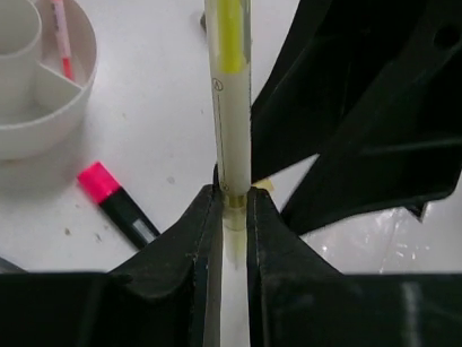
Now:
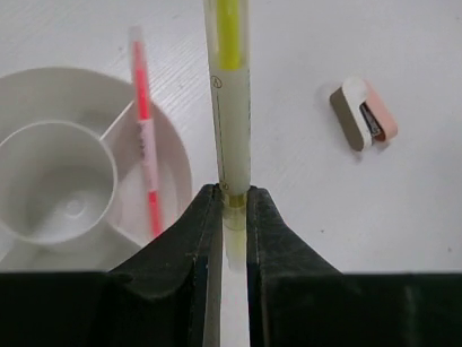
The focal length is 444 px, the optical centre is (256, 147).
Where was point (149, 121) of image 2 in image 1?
[60, 1]
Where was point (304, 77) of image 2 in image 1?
[179, 9]
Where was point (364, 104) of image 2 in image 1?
hidden
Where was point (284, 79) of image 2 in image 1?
[163, 9]
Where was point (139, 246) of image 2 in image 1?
[60, 79]
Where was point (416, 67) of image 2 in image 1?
[265, 6]
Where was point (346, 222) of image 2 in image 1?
hidden
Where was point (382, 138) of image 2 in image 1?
hidden
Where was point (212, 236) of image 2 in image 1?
on the gripper
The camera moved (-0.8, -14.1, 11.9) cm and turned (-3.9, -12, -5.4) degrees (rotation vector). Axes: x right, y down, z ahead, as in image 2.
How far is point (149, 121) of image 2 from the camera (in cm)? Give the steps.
Match in image 1: (60, 1)
Lens distortion: small
Without the rotation = (60, 1) rotated by (3.9, 12, 5.4) degrees = (175, -36)
Shift in y = -36 - 121 = -157 px
Pixels from centre = -36 - 147 = -183 px
Depth = (focal length × move down - pixels from centre × move ahead) / shift = (444 × (-14.1) - (-183) × 11.9) / (-157) = (-6260.4 - (-2177.7)) / (-157) = -4082.7 / (-157) = 26.0 cm
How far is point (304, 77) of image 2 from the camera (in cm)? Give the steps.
Match in image 1: (179, 9)
Lens distortion: small
Without the rotation = (179, 9) rotated by (3.9, 12, 5.4) degrees = (287, -26)
Shift in y = -26 - 77 = -103 px
Pixels from centre = -26 - 147 = -173 px
Depth = (focal length × move down - pixels from centre × move ahead) / shift = (444 × (-14.1) - (-173) × 11.9) / (-103) = (-6260.4 - (-2058.7)) / (-103) = -4201.7 / (-103) = 40.8 cm
